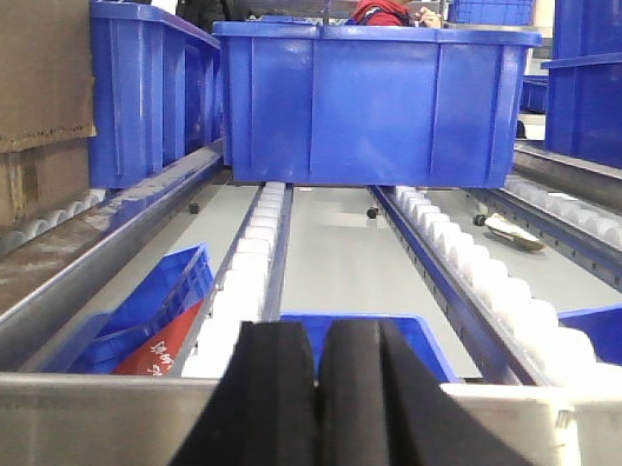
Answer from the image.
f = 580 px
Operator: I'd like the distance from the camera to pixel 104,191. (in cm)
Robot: Approximately 55.6cm.
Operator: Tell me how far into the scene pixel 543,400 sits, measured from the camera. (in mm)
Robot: Looks like 174mm.
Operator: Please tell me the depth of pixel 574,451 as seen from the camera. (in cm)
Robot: Roughly 16.3cm from the viewpoint.
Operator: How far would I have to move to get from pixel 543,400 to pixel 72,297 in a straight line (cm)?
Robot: Around 23.4cm, point to point.
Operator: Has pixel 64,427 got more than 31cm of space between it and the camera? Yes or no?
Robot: No
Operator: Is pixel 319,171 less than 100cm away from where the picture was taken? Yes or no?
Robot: Yes
